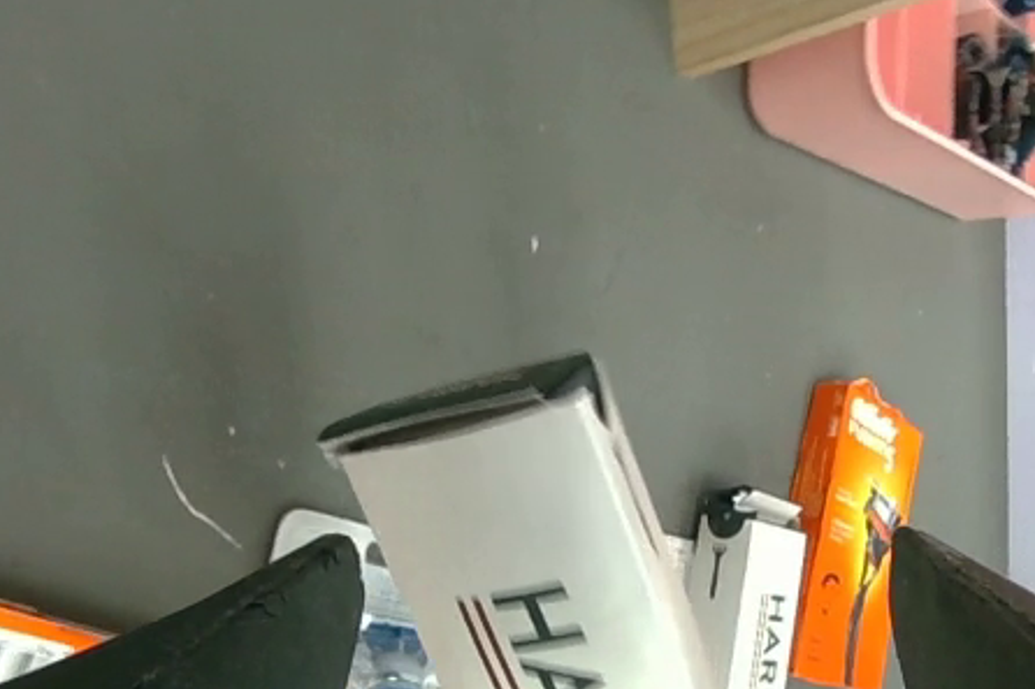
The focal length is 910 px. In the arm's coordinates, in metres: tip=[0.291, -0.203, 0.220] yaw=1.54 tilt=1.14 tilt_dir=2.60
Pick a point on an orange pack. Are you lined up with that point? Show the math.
Orange pack: at (859, 448)
Where the gripper would land, going straight down: (466, 541)
Error right in the image ≈ 0.387 m
Error up in the image ≈ 0.029 m
Image right, in the arm's axes = (cos(yaw), sin(yaw)) = (cos(1.54), sin(1.54)) = (0.031, 1.000)
Image up, in the arm's axes = (-sin(yaw), cos(yaw)) = (-1.000, 0.031)
Move = error right × image right + error up × image up = 0.387 × (0.031, 1.000) + 0.029 × (-1.000, 0.031) = (-0.017, 0.388) m
Goal = tip + move = (0.291, -0.203) + (-0.017, 0.388) = (0.274, 0.185) m
Length of the move = √((-0.017)² + 0.388²) = 0.388 m
Lined up (within 0.02 m)? 0.388 ≥ 0.02, so no
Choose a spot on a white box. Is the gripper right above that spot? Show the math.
White box: at (746, 574)
Where the gripper would land, going straight down: (466, 541)
Error right in the image ≈ 0.259 m
Error up in the image ≈ -0.036 m
Image right, in the arm's axes = (cos(yaw), sin(yaw)) = (cos(1.54), sin(1.54)) = (0.031, 1.000)
Image up, in the arm's axes = (-sin(yaw), cos(yaw)) = (-1.000, 0.031)
Move = error right × image right + error up × image up = 0.259 × (0.031, 1.000) + (-0.036) × (-1.000, 0.031) = (0.044, 0.258) m
Goal = tip + move = (0.291, -0.203) + (0.044, 0.258) = (0.335, 0.055) m
Length of the move = √(0.044² + 0.258²) = 0.262 m
Lined up (within 0.02 m)? 0.262 ≥ 0.02, so no
